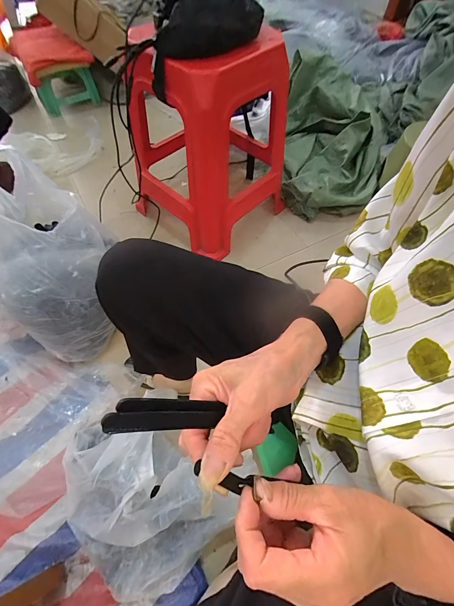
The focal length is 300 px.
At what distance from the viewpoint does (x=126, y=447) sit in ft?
1.717

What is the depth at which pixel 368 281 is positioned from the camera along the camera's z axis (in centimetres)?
31.2

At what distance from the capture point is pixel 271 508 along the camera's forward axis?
0.640 feet

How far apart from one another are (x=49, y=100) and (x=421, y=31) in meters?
1.777

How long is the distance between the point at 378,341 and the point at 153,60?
2.261 feet

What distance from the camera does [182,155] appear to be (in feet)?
3.598

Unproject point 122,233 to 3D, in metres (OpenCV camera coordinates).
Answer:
(-0.380, -0.251, 1.082)

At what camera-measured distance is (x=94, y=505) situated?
20.90 inches

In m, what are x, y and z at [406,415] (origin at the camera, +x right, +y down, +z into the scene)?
(0.143, 0.090, 0.238)

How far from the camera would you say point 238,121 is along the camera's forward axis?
3.480ft

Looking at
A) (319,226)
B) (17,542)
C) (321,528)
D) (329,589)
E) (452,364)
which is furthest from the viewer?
(319,226)

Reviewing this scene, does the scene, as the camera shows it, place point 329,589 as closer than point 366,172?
Yes

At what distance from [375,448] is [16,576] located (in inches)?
27.90

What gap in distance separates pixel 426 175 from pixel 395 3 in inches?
104.70

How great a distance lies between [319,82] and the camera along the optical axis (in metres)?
1.175

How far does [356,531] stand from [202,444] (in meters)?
0.110

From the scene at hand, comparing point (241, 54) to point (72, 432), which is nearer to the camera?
point (241, 54)

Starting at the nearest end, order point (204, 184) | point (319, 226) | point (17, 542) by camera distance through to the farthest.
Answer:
point (17, 542)
point (204, 184)
point (319, 226)

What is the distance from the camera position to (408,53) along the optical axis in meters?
1.281

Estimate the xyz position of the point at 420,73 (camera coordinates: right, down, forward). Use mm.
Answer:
(772, -912, 1186)

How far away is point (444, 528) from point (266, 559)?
0.469 feet

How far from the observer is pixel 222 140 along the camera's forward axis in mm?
722

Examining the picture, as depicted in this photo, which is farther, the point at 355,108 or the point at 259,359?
the point at 355,108
